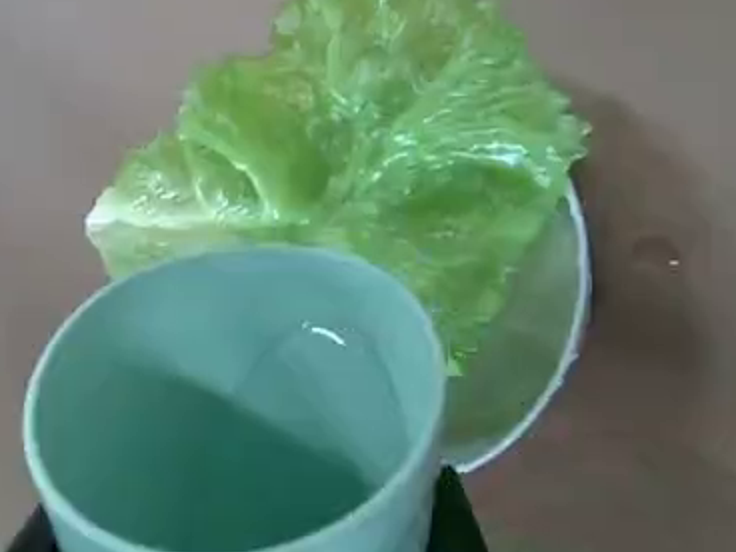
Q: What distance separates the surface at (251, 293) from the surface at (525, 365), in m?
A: 0.089 metres or so.
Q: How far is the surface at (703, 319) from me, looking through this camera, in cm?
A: Depth: 22.6 centimetres.
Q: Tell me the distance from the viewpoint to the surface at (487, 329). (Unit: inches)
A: 8.4 inches, roughly.
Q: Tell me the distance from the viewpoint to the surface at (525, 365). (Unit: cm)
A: Depth: 20.3 centimetres.
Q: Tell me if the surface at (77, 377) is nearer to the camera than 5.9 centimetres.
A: no
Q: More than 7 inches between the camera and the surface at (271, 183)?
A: yes
